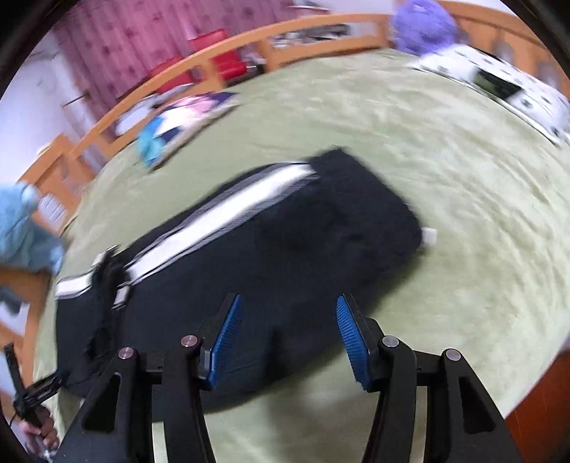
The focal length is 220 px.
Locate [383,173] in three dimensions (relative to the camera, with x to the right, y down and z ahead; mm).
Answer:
(129, -77, 268)

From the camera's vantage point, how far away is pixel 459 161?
9.49 inches

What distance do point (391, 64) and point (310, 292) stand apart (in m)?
0.991

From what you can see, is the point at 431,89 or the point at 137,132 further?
the point at 137,132

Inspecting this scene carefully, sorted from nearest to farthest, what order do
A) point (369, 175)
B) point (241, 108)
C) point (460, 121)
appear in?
1. point (369, 175)
2. point (460, 121)
3. point (241, 108)

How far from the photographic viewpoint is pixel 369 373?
61mm

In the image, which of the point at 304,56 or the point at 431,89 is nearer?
the point at 431,89

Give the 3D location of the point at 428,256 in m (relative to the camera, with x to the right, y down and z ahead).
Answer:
(0.137, 0.022, 0.181)

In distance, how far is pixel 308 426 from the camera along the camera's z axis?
0.124 meters

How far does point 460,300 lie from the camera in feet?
0.474

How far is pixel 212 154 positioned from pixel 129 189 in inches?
12.29

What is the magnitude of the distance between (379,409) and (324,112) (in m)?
0.504

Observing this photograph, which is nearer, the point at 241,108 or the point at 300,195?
the point at 300,195

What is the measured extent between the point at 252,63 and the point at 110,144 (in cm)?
122.2

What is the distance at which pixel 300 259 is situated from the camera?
0.629 ft

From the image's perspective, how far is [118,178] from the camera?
2.232ft

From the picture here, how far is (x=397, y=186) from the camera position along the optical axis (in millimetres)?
247

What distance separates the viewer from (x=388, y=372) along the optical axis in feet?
0.194

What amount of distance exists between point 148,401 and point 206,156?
490mm

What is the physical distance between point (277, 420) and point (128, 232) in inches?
17.12

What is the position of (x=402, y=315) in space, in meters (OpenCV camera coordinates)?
(0.099, 0.070, 0.159)

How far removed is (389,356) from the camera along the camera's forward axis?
0.213 feet

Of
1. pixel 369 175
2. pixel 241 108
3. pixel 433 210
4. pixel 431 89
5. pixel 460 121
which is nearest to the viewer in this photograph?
pixel 369 175
